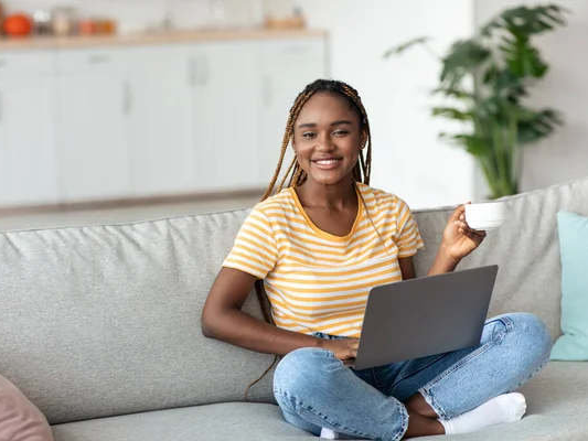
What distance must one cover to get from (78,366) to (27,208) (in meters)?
4.82

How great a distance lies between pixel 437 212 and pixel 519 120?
244 centimetres

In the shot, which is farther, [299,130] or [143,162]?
[143,162]

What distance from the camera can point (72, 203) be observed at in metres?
6.75

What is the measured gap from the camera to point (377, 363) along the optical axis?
1.93 m

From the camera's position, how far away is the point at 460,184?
5.21 meters

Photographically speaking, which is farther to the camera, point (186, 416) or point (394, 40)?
point (394, 40)

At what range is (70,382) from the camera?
2.08 m

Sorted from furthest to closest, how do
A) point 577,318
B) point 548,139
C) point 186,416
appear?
point 548,139 → point 577,318 → point 186,416

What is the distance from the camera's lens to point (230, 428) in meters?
1.96

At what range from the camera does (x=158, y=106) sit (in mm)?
6844

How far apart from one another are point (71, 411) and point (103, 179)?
4.80 meters

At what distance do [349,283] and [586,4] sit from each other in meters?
3.48

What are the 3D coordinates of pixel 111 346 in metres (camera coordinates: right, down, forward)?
(-0.37, 0.26, 2.11)

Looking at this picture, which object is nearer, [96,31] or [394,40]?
[394,40]

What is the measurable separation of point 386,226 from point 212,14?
17.4 feet

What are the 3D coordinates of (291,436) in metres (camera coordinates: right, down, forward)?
(0.00, 0.40, 1.92)

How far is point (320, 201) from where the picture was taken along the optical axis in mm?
2220

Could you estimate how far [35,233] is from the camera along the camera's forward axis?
219 centimetres

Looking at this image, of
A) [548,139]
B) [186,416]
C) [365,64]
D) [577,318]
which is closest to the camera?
[186,416]

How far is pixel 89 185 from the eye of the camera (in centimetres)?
673

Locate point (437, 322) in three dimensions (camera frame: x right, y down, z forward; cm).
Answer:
(27, 19, 195)

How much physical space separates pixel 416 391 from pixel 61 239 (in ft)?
2.64
